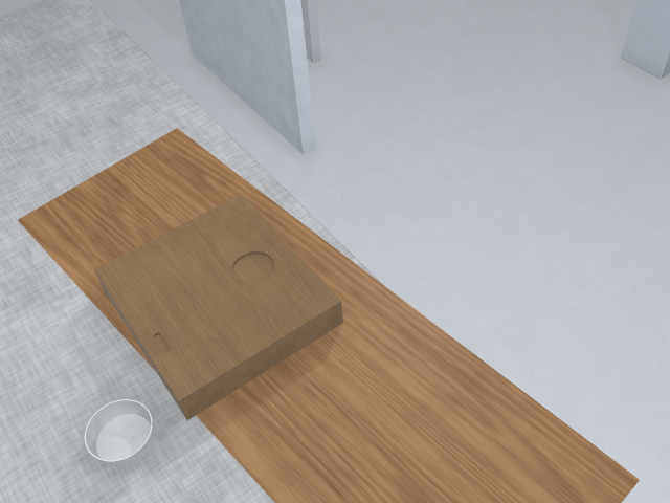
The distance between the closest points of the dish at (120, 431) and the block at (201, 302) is 25 millimetres.
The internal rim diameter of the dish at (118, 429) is 59 millimetres.
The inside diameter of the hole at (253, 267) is 45 millimetres.
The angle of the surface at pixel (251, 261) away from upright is 89 deg.
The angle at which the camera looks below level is 49 deg.
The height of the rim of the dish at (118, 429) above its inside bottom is 19 millimetres.
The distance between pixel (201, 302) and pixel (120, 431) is 142 millimetres.
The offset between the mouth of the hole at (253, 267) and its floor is 4 millimetres.
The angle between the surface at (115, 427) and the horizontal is 0 deg.
